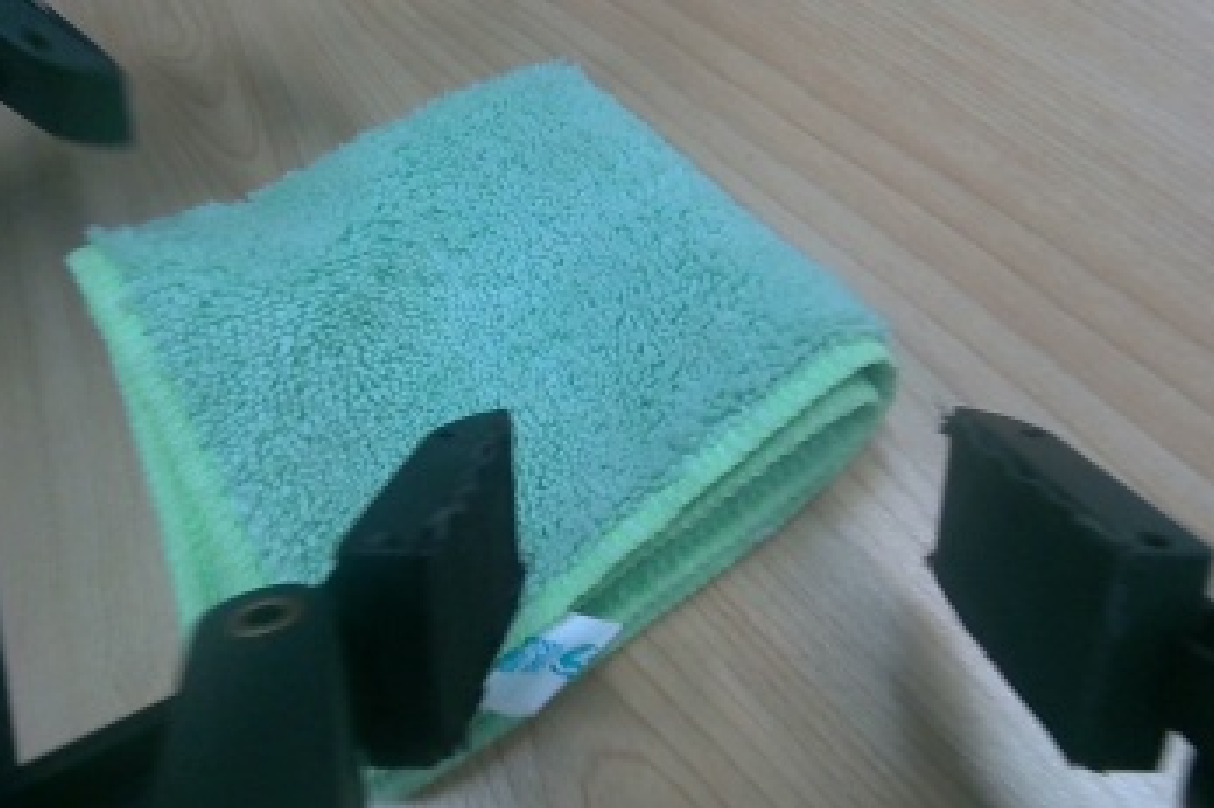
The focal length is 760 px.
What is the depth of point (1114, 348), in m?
0.14
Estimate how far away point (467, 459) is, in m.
0.09
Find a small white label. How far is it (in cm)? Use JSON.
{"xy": [558, 659], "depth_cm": 9.8}
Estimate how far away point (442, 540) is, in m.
0.07
